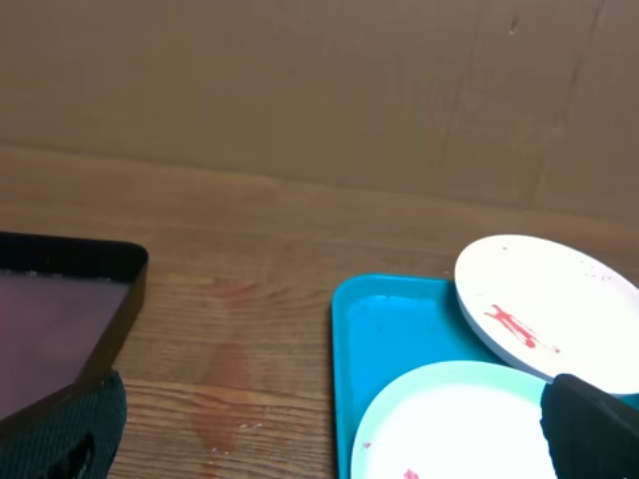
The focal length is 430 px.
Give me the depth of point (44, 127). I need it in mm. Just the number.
605
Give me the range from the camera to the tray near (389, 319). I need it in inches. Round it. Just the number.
14
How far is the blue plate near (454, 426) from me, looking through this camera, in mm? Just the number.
280
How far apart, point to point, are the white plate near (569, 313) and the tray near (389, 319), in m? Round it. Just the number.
0.18
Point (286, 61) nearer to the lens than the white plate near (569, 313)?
nope
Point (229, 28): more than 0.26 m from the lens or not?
yep
